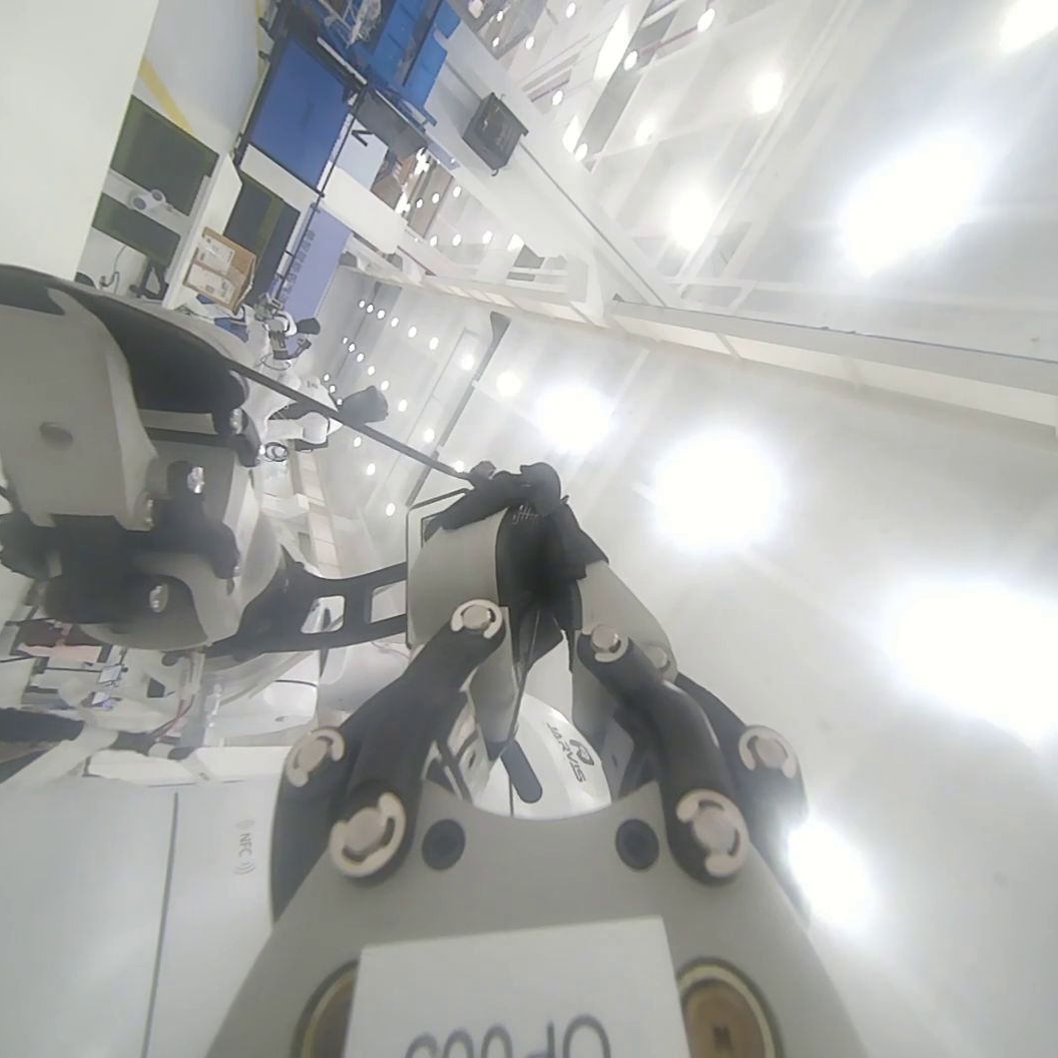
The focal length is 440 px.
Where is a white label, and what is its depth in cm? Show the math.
Location: (596, 990)
Edge pixels: (356, 988), (675, 988)
Apparent span = 675 - 356 = 319 px
Actual span ≈ 3.4 cm
Distance from the camera = focal length × actual span / apparent span = 440 × 3.4 / 319 = 4.7 cm
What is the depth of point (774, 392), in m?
4.442
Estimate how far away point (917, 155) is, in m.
3.773
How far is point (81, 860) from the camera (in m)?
0.263
